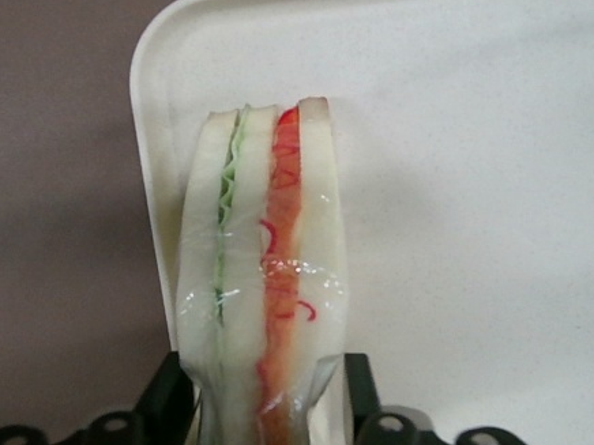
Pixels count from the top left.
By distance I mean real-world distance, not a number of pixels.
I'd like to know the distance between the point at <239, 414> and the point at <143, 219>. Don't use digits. eleven centimetres
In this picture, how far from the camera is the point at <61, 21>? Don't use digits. twenty centimetres
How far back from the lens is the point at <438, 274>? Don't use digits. twenty-one centimetres
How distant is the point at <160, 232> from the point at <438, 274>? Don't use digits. eleven centimetres
